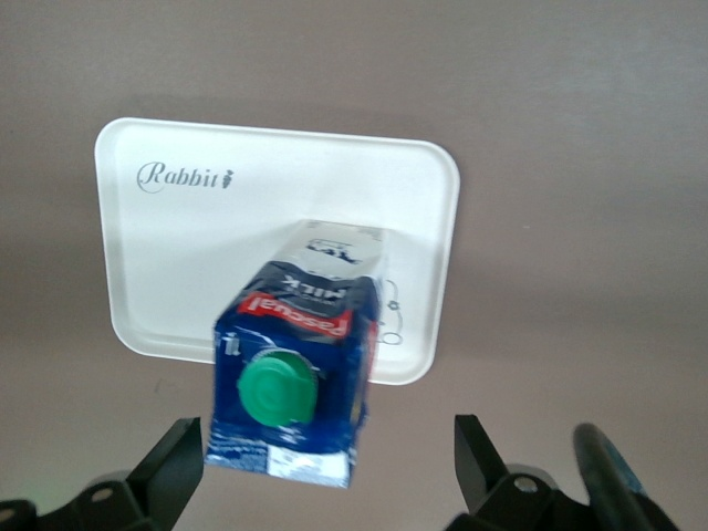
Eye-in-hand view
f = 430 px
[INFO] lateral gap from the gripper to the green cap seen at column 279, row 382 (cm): left by 2.2
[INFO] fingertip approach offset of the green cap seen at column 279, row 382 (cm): 1.7
